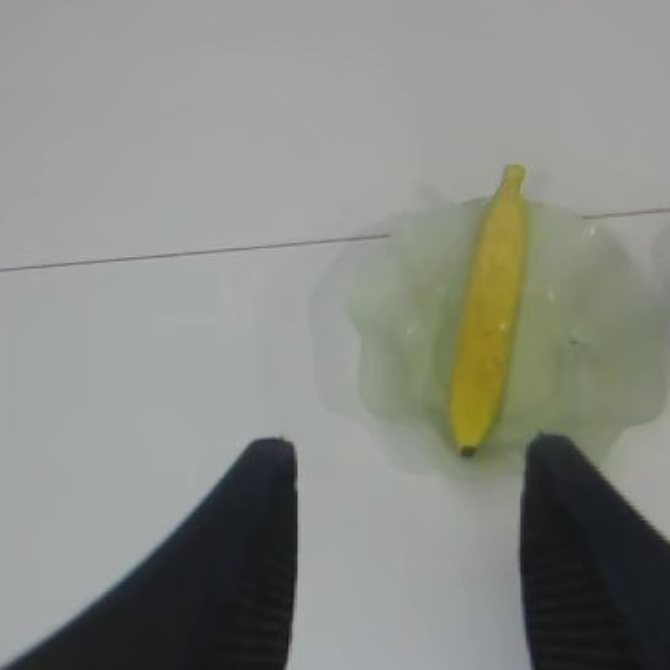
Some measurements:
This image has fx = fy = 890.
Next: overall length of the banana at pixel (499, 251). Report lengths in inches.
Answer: The true length of the banana at pixel (499, 251), not its pixel size, is 8 in.
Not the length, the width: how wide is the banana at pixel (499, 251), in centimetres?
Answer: The width of the banana at pixel (499, 251) is 4 cm.
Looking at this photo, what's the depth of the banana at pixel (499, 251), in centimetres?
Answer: From where the picture was taken, the banana at pixel (499, 251) is about 63 cm away.
